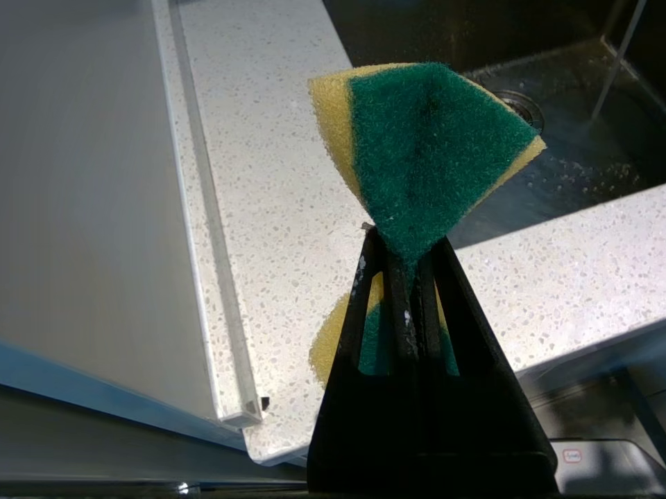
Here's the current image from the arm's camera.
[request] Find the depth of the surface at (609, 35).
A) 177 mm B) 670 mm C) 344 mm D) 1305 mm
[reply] B
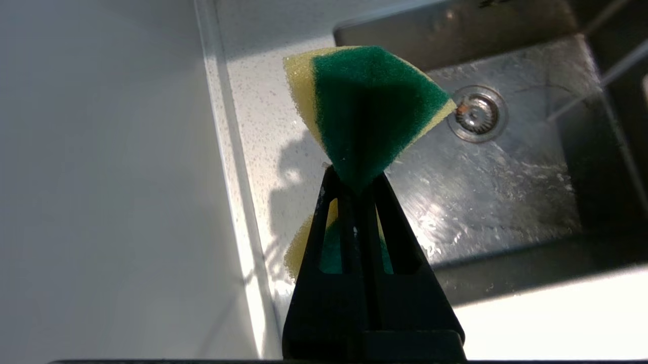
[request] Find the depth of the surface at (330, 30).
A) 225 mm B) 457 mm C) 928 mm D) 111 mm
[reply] B
